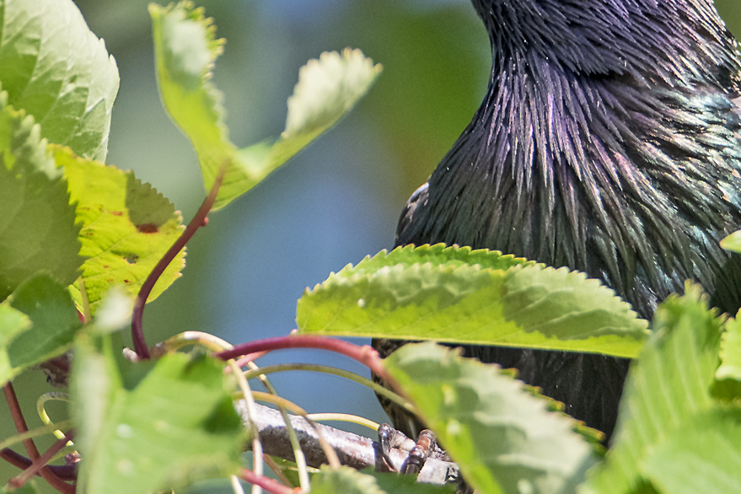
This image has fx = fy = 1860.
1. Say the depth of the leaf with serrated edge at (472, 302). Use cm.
29.1
